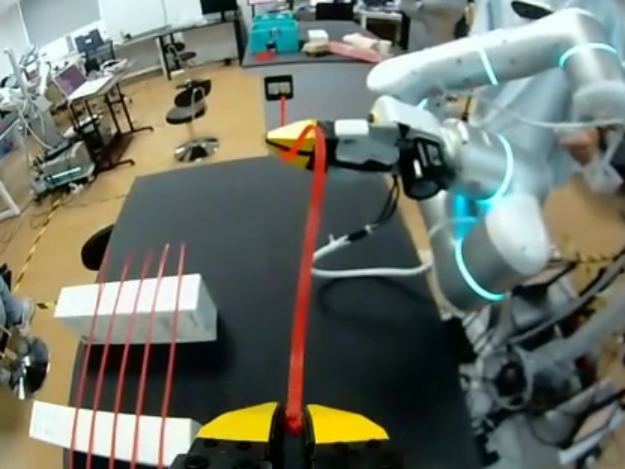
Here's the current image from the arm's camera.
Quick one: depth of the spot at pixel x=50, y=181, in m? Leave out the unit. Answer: 2.055
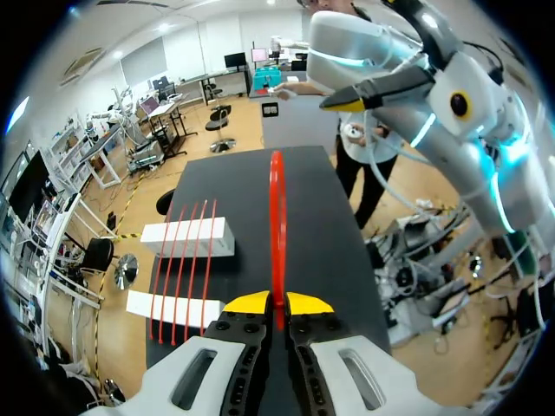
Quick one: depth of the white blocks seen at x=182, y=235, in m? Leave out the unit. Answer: 0.436
